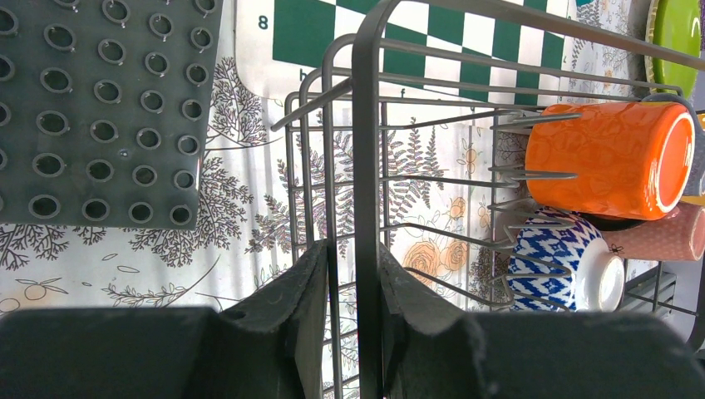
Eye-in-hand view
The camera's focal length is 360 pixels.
Vertical direction only, in the image: which way is the orange cup from the chessboard seen at 287,29, up or down?
=> down
Give the horizontal direction the orange cup has to move in to be centred in the image.
=> left
The orange cup is where the chessboard seen at 287,29 has to end up. Which way does it move, left or right?
=> right
